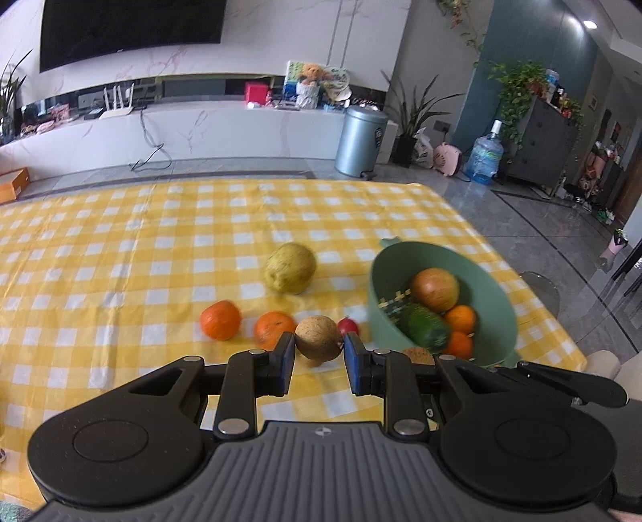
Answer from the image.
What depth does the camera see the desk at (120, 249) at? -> around 37.8 cm
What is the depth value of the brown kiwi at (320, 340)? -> around 14.3 cm
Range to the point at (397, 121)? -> around 199.0 cm
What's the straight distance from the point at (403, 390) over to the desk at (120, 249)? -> around 44.9 cm
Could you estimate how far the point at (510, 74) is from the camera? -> around 179.1 cm
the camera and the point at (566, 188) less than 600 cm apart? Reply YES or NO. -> YES
